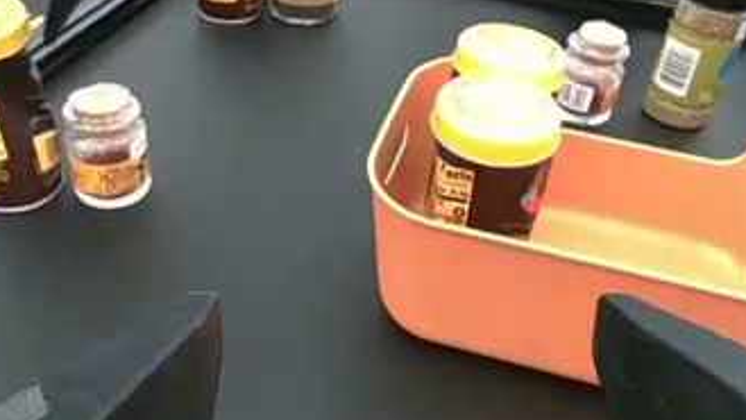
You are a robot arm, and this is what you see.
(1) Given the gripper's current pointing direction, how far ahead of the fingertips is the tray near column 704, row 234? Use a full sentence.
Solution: Measured along the approach axis, the fingertips are short of the tray near column 704, row 234 by 27 centimeters.
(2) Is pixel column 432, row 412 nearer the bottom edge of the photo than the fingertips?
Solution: Yes.
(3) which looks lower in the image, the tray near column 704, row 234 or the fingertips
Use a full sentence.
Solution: In the image, the fingertips appear lower than the tray near column 704, row 234.
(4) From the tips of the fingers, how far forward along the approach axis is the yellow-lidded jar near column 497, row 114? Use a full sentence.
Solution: Looking down the gripper's axis, the fingertips are behind the yellow-lidded jar near column 497, row 114 by 18 centimeters.
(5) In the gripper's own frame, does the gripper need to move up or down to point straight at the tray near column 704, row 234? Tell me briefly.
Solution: You'd move down.
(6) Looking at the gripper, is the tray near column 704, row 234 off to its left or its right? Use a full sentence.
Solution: To grasp the tray near column 704, row 234, the jaws have to slide right.
